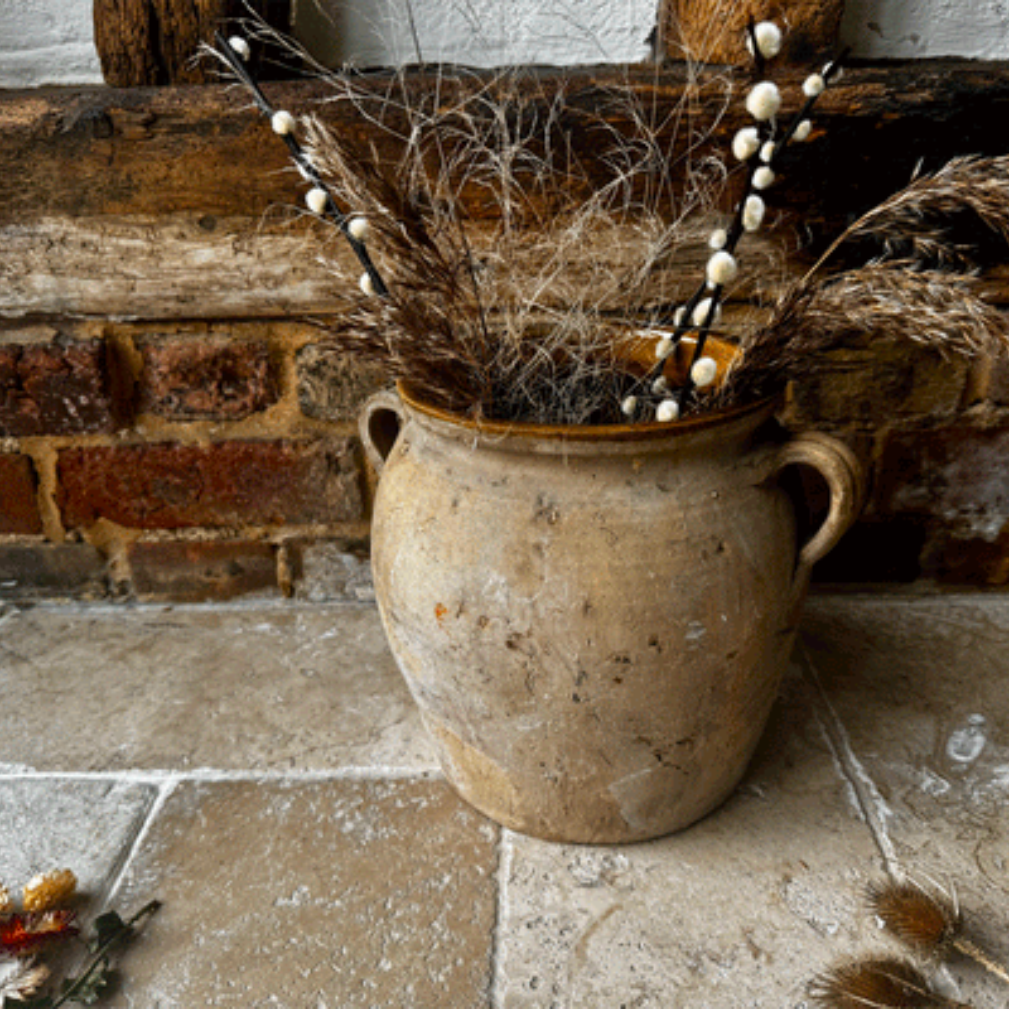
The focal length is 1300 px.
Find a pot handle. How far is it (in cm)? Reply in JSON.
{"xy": [838, 488], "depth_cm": 72.3}
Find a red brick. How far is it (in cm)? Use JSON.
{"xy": [210, 485], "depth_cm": 103.3}
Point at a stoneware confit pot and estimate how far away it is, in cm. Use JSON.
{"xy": [594, 604], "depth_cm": 70.4}
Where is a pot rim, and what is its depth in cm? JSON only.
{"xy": [594, 432], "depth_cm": 68.9}
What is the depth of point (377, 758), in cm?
88.0
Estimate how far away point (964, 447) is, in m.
1.003
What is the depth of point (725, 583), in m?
0.716
